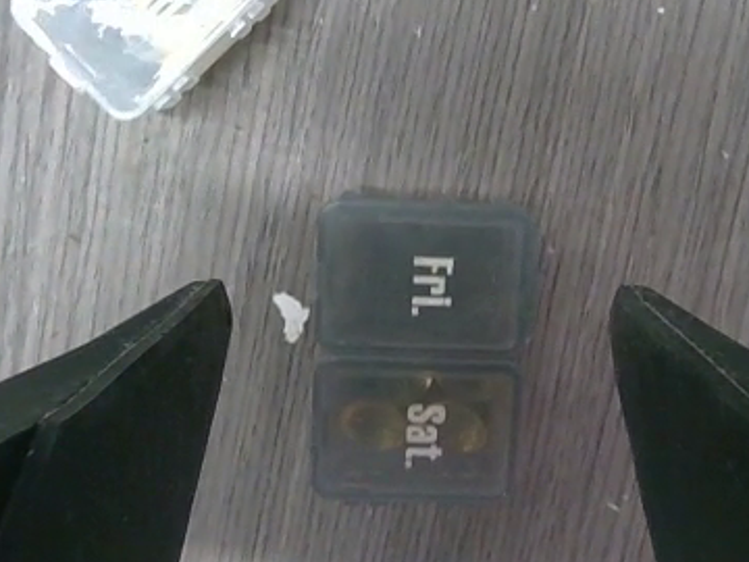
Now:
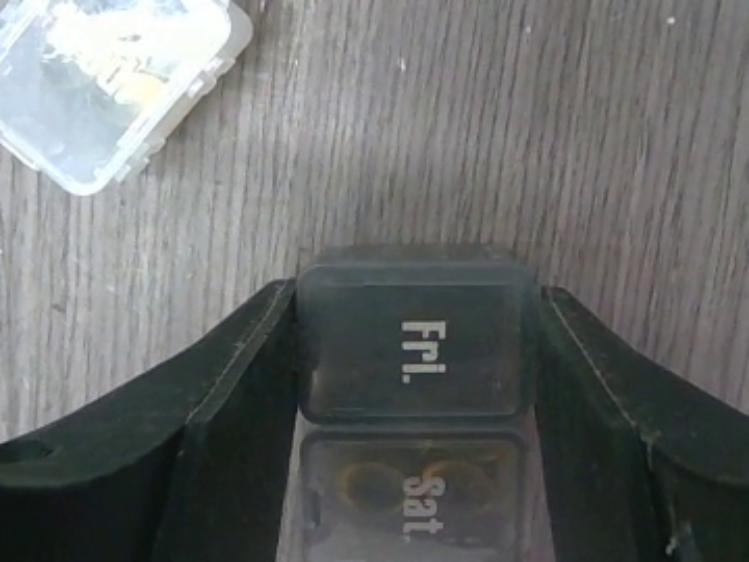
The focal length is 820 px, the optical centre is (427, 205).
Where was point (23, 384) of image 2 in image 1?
[33, 309]
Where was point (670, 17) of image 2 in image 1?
[661, 7]
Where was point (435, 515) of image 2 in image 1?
[436, 441]
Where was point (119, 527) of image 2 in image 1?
on the gripper
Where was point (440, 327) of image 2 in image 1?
[447, 264]
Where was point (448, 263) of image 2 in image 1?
[455, 206]
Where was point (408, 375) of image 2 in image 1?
[417, 308]
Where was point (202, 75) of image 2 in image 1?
[245, 17]
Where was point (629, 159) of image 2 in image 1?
[616, 132]
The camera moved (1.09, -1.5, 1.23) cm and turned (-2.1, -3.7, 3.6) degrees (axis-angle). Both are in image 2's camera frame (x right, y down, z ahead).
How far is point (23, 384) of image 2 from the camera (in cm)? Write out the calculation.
In image 1: (33, 309)
Lens distortion: small
Without the rotation = (33, 309) rotated by (2.1, 3.7, -3.6) degrees = (104, 298)
Disparity in y = 298 − 384 = -86 px
Pixels from centre = 298 − 205 = 93 px
Depth = (focal length × move down − pixels from centre × move ahead) / disparity = (820 × (-1.5) − 93 × 1.23) / (-86) = (-1230 − 114.39) / (-86) = -1344.39 / (-86) = 15.6 cm
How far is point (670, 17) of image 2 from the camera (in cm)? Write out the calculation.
In image 1: (661, 7)
Lens distortion: small
Without the rotation = (661, 7) rotated by (2.1, 3.7, -3.6) degrees = (708, -46)
Disparity in y = -46 − 17 = -63 px
Pixels from centre = -46 − 205 = -251 px
Depth = (focal length × move down − pixels from centre × move ahead) / disparity = (820 × (-1.5) − (-251) × 1.23) / (-63) = (-1230 − (-308.73)) / (-63) = -921.27 / (-63) = 14.6 cm
